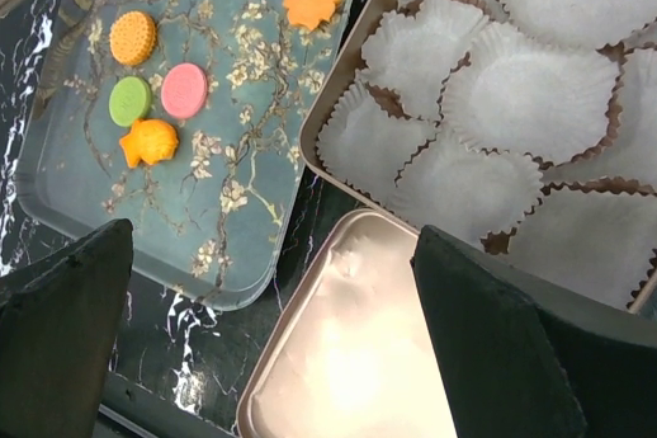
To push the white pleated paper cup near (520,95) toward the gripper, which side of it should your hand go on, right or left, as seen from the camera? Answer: Right
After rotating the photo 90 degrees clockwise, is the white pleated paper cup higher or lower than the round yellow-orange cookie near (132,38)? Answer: Lower
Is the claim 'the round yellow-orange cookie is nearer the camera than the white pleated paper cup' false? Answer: Yes
